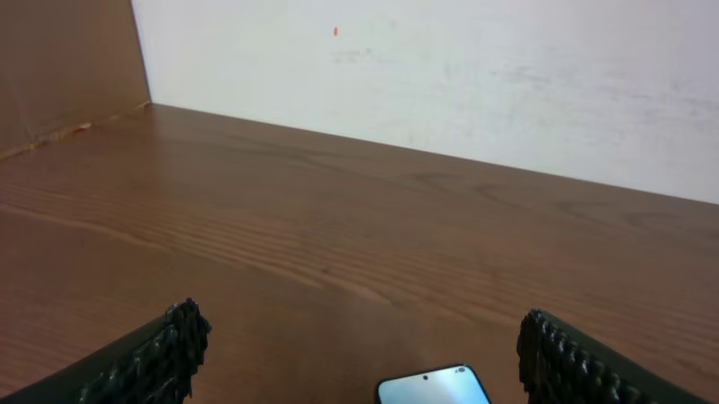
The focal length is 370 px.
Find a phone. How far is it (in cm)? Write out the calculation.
Pixel: (447, 385)
Opposite edges: (378, 384), (481, 384)
Size in the image = 481 − 378 = 103 px
Physical size ≈ 7.2 cm
Depth = focal length × physical size ÷ size in the image = 370 × 7.2 ÷ 103 = 25.9 cm
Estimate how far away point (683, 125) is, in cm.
51.4
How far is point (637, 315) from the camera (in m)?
0.337
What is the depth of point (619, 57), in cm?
49.0
